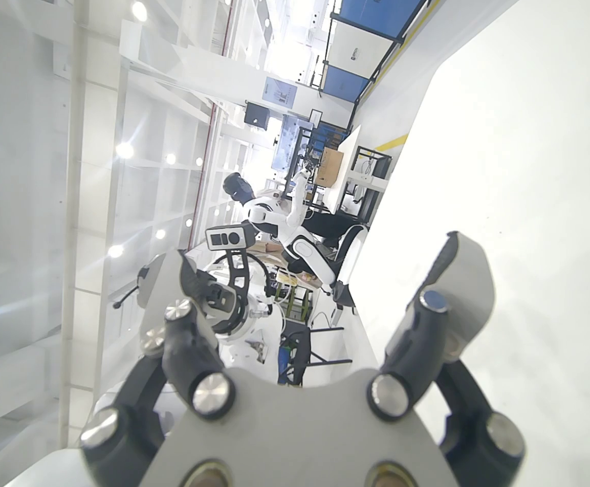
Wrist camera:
Looking through the camera, the spot at pixel 261,209 is about 5.8 feet away.
Seen from the camera, the spot at pixel 69,147 lies at a depth of 10.8 feet.
In the depth comparison of the spot at pixel 465,231 and the spot at pixel 537,247, the closer one is the spot at pixel 537,247.
